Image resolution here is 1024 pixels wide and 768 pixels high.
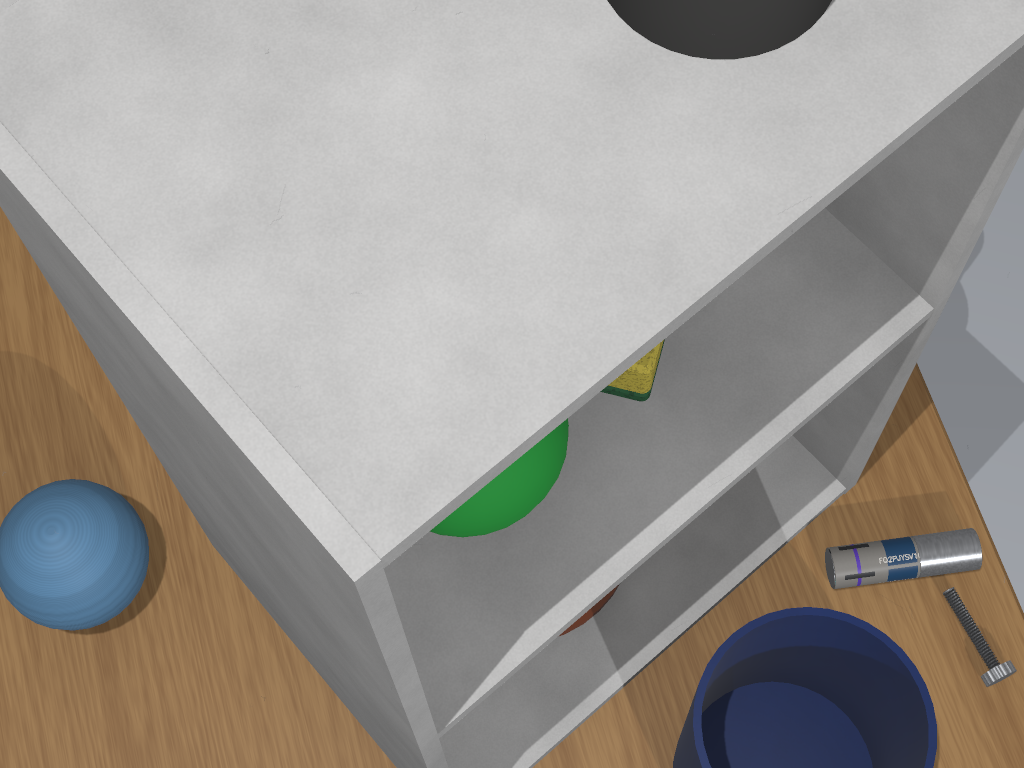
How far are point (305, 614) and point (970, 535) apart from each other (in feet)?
1.061

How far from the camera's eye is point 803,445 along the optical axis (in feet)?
2.448

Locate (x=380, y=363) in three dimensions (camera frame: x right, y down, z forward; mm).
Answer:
(-29, -4, 362)

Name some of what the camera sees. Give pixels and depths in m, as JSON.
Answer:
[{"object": "ball", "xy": [72, 554], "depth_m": 0.677}, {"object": "battery", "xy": [903, 558], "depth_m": 0.713}]

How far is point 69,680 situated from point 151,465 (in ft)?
0.338

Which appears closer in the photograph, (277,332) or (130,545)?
(277,332)

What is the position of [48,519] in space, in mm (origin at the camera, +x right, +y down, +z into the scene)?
(-191, 56, 681)

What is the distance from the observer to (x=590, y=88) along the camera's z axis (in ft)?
1.275

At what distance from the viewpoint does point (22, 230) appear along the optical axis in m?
0.449

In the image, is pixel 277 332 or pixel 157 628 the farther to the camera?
pixel 157 628

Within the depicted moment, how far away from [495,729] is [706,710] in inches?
3.55

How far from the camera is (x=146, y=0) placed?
1.317 ft

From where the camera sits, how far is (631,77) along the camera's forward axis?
15.34 inches

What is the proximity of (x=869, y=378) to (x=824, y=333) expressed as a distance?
0.088 m

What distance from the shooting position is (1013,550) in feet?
4.658

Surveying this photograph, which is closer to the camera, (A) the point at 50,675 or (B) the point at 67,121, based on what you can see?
(B) the point at 67,121

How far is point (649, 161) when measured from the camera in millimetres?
381

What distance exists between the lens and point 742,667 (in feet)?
2.190
